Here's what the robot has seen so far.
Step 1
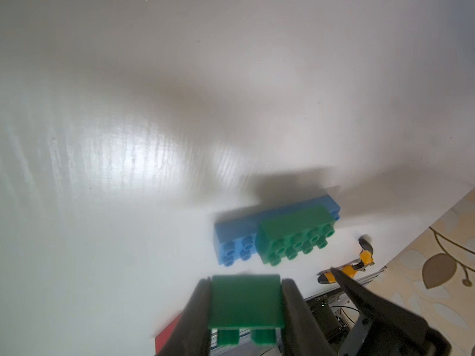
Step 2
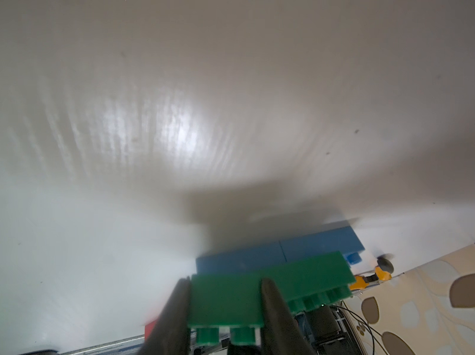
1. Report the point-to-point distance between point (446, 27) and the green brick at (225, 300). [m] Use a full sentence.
The green brick at (225, 300) lies at a distance from point (446, 27) of about 0.108 meters.
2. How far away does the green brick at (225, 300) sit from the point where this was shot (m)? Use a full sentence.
In camera coordinates, the green brick at (225, 300) has a depth of 0.081 meters.
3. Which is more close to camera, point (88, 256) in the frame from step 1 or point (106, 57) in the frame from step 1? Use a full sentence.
Looking at point (88, 256) in the frame from step 1 and point (106, 57) in the frame from step 1, what sits nearer the lens is point (106, 57) in the frame from step 1.
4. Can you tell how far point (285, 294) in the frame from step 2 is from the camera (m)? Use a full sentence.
The range from the camera to point (285, 294) in the frame from step 2 is 0.115 meters.
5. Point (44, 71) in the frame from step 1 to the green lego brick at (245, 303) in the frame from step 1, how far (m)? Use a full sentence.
The actual distance between point (44, 71) in the frame from step 1 and the green lego brick at (245, 303) in the frame from step 1 is close to 0.113 meters.
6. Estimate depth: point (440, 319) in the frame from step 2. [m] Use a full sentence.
The z-distance from the camera to point (440, 319) in the frame from step 2 is 0.539 meters.
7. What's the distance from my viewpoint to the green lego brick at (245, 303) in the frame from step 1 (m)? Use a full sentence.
The green lego brick at (245, 303) in the frame from step 1 has a depth from the camera of 0.079 meters.
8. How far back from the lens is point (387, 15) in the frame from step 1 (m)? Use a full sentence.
The distance from the camera to point (387, 15) in the frame from step 1 is 0.107 meters.
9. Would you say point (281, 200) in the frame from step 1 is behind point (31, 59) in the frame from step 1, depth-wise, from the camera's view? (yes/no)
Yes
